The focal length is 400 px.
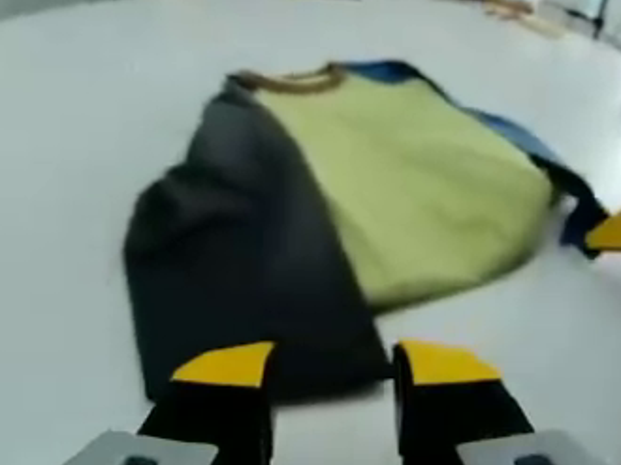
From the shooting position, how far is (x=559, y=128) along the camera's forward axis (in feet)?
1.423

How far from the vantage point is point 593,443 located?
0.474 feet

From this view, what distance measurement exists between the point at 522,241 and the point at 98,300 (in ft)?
0.838

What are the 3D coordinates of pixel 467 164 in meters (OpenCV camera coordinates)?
(0.115, -0.047, 0.274)

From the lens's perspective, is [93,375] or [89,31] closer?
[93,375]

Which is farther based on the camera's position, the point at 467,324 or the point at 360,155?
the point at 360,155

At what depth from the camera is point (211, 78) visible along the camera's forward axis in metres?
0.433

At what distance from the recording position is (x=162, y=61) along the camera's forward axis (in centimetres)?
46.6

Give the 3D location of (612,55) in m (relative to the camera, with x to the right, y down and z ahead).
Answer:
(1.212, -0.658, 1.144)

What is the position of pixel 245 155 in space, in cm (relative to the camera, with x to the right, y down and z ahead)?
(-4.4, -5.2, 26.6)

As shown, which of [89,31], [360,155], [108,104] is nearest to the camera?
[360,155]

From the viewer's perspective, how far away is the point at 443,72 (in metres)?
0.542

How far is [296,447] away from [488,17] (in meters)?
1.414

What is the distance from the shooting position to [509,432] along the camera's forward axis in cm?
6.6

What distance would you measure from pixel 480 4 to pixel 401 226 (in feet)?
5.668

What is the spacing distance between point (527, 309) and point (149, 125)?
33.7cm

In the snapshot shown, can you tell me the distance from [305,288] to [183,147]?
0.599ft

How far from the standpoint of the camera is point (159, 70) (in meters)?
0.440

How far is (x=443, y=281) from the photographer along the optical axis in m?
0.217

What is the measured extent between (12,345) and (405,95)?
408 mm

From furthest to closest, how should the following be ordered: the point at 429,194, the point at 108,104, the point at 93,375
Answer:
the point at 108,104, the point at 429,194, the point at 93,375

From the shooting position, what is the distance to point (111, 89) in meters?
0.390

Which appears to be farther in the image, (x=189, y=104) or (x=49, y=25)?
(x=49, y=25)
